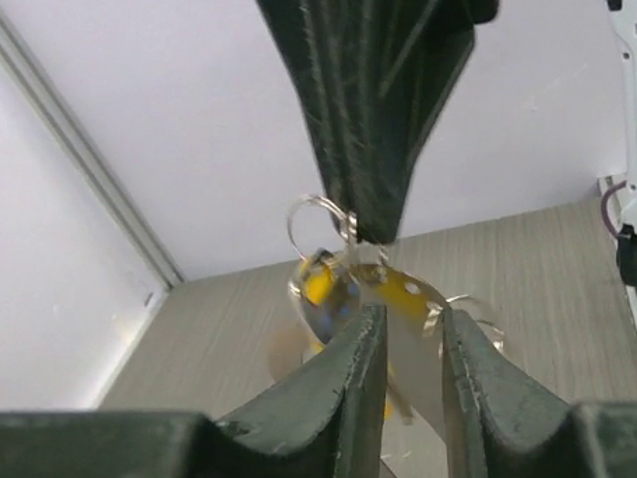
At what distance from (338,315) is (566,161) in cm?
72.2

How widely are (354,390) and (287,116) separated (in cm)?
79.7

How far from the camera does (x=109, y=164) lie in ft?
3.261

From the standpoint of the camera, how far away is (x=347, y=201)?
155mm

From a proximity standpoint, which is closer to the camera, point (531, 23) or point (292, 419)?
point (292, 419)

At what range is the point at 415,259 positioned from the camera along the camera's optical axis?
848 mm

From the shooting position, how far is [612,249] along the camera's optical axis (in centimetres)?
69.2

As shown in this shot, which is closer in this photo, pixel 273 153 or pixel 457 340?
pixel 457 340

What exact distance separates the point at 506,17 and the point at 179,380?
632mm

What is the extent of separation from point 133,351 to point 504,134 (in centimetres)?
63.3

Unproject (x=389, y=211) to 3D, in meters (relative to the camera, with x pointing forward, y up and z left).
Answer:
(0.156, 0.007, -0.019)

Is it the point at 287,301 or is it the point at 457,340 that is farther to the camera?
the point at 287,301

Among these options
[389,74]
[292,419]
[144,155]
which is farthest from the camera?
[144,155]

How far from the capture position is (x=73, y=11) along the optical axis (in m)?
0.856

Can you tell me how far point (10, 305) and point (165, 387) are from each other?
0.717ft

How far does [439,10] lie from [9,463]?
0.549 feet

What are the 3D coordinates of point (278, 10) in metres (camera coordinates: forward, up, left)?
(0.150, 0.055, 0.009)

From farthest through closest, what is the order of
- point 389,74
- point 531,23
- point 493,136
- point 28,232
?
point 28,232
point 493,136
point 531,23
point 389,74

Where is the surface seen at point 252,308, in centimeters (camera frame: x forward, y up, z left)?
(92.2, -10.3, 9.4)

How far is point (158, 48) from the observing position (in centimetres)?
85.6

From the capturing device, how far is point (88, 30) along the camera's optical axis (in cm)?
86.7

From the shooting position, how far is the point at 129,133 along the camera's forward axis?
0.951 m

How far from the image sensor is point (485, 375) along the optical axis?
0.093 meters
